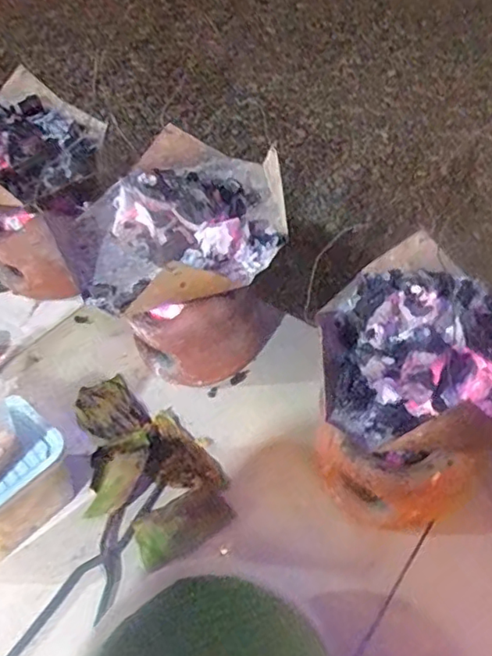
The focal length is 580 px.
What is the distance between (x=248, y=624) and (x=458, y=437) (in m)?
0.268

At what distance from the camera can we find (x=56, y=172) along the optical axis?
2.605 ft

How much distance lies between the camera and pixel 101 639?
1.811 ft

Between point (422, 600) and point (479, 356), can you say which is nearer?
point (479, 356)

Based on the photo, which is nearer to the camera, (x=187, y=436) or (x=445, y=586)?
(x=445, y=586)

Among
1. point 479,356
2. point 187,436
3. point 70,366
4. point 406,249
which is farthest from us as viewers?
point 70,366

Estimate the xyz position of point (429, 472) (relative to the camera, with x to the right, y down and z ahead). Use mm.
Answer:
(186, 145, 570)

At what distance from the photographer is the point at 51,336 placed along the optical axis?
0.892 m

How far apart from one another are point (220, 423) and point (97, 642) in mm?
311

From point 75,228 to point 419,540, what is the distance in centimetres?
55.7

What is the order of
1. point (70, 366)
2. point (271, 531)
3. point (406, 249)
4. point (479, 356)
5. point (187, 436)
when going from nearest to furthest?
point (479, 356) < point (406, 249) < point (271, 531) < point (187, 436) < point (70, 366)

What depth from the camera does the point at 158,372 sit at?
823 mm

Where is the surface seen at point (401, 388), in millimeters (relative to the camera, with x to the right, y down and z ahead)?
(146, 57, 529)

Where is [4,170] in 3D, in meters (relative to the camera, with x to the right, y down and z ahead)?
(-0.312, -0.205, 0.773)

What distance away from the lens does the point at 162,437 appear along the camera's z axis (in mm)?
762

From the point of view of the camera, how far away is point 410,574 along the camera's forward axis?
64.1 centimetres

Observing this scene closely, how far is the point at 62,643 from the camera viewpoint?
0.624m

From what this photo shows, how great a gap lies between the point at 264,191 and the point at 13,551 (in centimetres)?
52.1

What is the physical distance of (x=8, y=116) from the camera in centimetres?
81.9

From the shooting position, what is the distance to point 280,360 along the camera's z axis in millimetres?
836

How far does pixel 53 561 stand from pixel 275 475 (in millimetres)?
272

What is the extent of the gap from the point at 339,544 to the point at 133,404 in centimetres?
32.7
